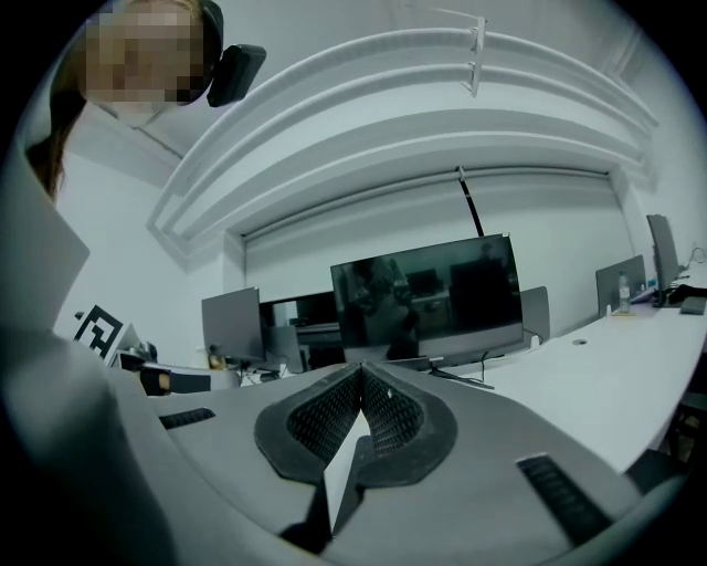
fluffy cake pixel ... no fluffy cake visible
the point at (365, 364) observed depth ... 0.099 meters
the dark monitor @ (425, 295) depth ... 0.482 meters
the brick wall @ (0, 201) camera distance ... not found
